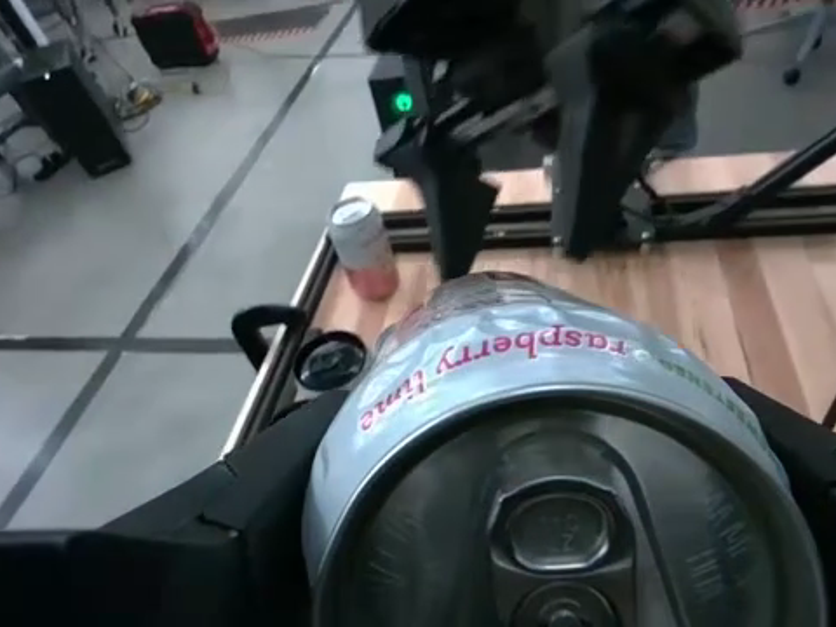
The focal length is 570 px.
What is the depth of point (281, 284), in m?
2.251
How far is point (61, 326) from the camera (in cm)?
233.0
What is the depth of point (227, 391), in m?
1.897
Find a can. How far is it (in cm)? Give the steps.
Position in the image: (357, 229)
Edge pixels: (345, 199), (379, 300)
Apparent size = sqrt((379 - 345)^2 + (300 - 199)^2) = 107 px
Physical size: about 13.4 cm
Depth = focal length * physical size / apparent size = 570 * 13.4 / 107 = 71.4 cm
